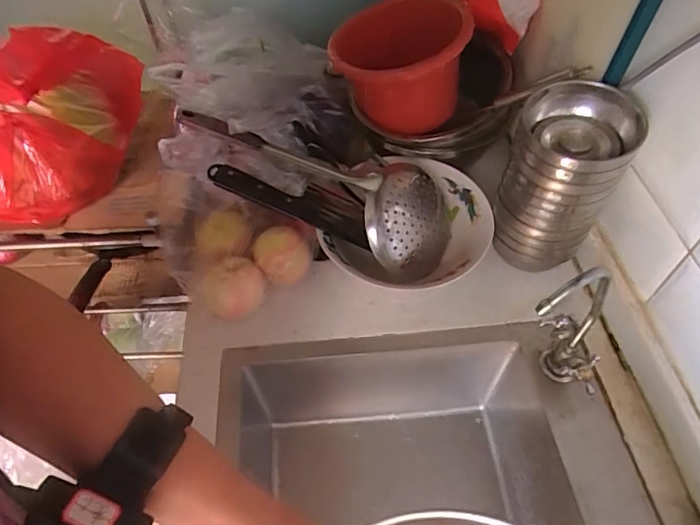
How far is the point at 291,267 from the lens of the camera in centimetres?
64.7

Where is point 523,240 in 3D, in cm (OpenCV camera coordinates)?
(21.4, -2.9, 61.8)

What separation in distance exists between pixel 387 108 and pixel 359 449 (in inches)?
20.26

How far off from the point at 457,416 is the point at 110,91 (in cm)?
70.5

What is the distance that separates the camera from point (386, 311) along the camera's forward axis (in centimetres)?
65.2

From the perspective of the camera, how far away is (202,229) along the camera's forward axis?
25.79 inches

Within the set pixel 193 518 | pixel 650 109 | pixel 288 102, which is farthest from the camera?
pixel 288 102

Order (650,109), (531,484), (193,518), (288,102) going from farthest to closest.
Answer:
(288,102)
(531,484)
(650,109)
(193,518)

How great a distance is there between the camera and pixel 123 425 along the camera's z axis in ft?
1.064

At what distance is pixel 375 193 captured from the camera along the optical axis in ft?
1.981

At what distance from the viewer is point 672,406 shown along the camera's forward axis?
53.0cm

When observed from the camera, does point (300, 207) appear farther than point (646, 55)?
Yes

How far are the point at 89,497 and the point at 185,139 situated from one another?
1.506ft

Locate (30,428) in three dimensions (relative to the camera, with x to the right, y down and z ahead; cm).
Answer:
(-20.5, 10.5, 30.9)

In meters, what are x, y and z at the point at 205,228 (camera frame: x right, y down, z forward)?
(-0.197, -0.046, 0.655)

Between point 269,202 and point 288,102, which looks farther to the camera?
point 288,102

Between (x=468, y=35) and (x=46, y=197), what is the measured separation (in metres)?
0.563

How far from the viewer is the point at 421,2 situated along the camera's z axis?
698 mm

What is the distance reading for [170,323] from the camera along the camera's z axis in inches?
40.71

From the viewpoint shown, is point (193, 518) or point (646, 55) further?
point (646, 55)

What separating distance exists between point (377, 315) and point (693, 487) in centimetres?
36.3

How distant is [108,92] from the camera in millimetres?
692

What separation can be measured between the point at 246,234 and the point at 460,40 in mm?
370
